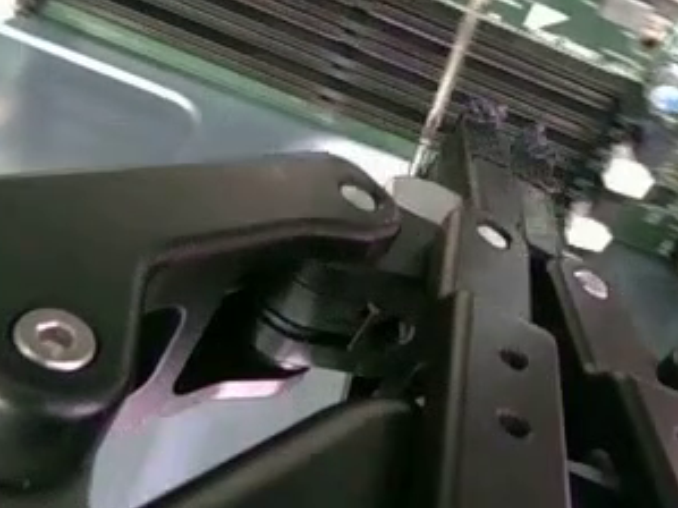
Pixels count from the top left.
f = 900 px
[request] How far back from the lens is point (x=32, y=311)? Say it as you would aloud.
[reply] Three inches.
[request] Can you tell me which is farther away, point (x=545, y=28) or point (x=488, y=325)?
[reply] Point (x=545, y=28).
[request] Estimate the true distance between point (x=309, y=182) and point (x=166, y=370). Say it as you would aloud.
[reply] One inch.
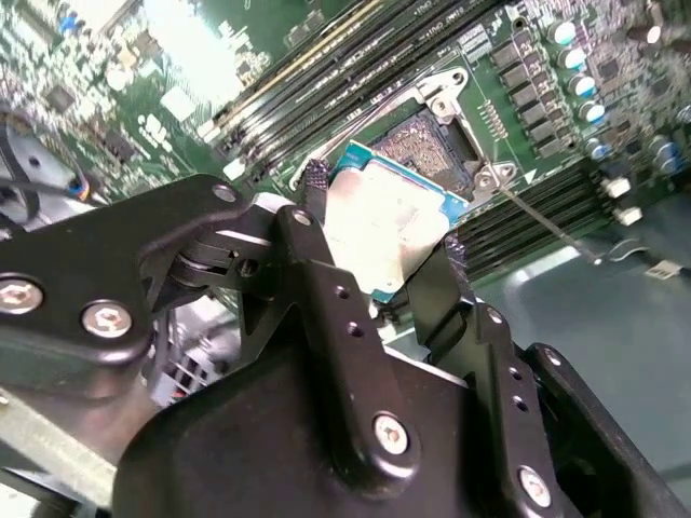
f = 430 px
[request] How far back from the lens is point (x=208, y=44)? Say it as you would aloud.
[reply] Eight inches.
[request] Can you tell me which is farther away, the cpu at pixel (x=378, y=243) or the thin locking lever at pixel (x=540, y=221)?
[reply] The thin locking lever.
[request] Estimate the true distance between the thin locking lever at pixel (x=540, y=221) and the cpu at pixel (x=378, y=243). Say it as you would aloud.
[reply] Five inches.
